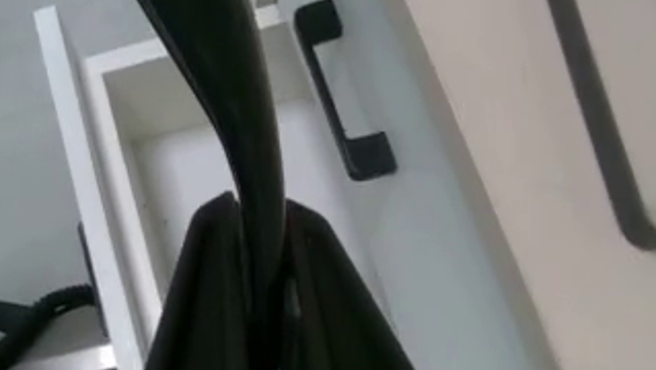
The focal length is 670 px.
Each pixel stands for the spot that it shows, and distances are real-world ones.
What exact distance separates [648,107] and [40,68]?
41.28 inches

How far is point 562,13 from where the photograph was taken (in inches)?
8.68

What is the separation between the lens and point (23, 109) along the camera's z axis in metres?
1.050

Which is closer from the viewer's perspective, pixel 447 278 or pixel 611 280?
pixel 611 280

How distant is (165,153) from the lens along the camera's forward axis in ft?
2.124

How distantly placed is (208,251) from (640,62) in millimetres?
161

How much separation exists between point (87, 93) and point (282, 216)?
1.499 feet

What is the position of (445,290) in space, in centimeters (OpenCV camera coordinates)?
(5.1, 4.9, 31.6)

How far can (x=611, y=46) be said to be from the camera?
0.706 feet

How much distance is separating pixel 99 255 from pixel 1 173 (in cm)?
69.0

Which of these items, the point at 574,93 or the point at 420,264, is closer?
the point at 574,93

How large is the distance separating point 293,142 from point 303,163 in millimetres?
24

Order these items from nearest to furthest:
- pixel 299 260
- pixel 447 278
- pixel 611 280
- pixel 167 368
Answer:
pixel 167 368, pixel 299 260, pixel 611 280, pixel 447 278

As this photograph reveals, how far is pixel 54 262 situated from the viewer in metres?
0.978

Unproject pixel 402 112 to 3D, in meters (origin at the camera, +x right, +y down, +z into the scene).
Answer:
(0.031, -0.032, 0.310)

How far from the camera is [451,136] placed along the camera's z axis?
8.46 inches

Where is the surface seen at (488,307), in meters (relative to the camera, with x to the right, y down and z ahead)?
(0.060, 0.048, 0.270)

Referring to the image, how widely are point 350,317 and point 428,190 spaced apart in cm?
20.8

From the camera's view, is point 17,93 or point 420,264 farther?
point 17,93

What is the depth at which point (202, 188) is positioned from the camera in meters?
0.639

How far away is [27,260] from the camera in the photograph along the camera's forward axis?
97.5 cm

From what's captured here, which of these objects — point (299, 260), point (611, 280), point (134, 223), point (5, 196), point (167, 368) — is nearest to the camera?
point (167, 368)

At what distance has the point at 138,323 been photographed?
0.442 m
